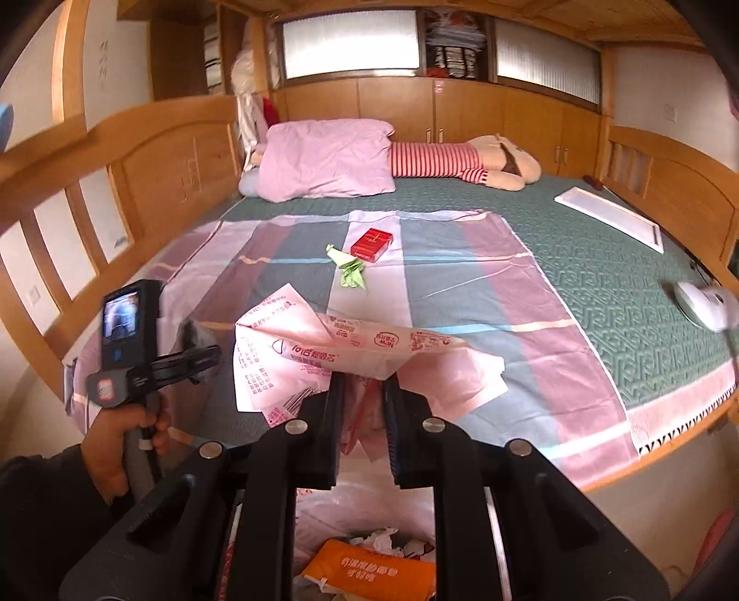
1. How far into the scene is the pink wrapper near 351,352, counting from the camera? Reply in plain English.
The range from the camera to the pink wrapper near 351,352 is 11.7 cm.
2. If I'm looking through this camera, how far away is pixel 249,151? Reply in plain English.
Pixel 249,151 appears at a camera distance of 106.3 cm.
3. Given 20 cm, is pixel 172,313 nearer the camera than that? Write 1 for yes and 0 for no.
0
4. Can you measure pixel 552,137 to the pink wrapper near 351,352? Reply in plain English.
Pixel 552,137 and the pink wrapper near 351,352 sit about 174.0 cm from each other.
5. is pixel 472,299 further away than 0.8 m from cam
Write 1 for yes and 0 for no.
0
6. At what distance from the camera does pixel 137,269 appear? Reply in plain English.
Pixel 137,269 has a depth from the camera of 57.1 cm.
